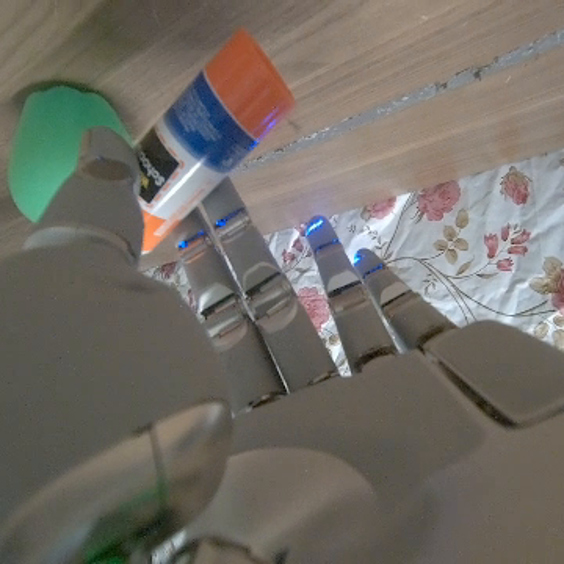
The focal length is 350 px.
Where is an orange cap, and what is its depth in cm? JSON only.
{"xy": [245, 79], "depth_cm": 10.5}
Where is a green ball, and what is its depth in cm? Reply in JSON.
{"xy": [66, 110], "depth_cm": 19.0}
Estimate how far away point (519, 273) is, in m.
0.455
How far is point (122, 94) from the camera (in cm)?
21.3
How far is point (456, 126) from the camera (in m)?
0.334
